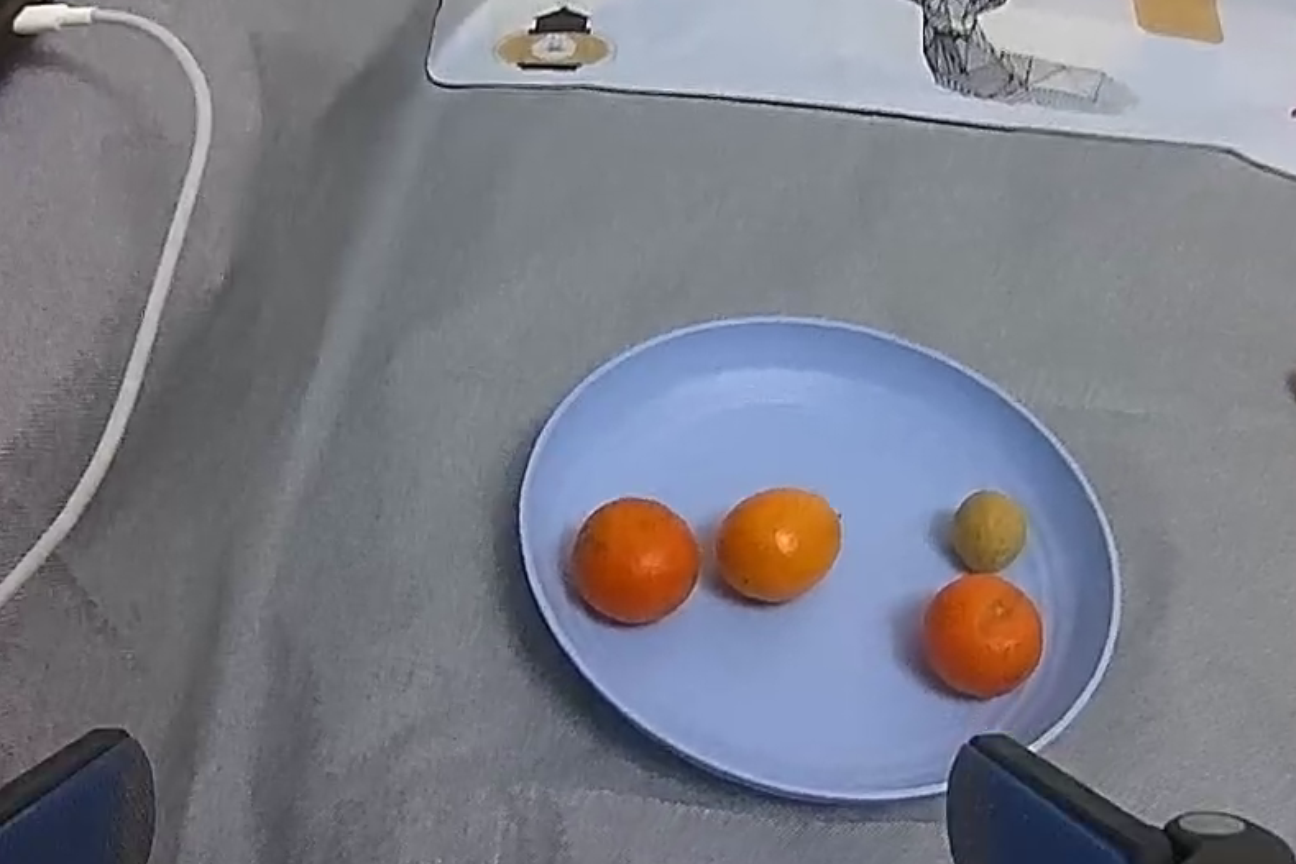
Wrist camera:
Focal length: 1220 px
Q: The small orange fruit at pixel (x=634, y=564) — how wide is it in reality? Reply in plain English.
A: Close to 1.5 inches.
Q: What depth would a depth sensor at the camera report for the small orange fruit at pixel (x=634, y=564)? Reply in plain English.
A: Around 13.8 inches.
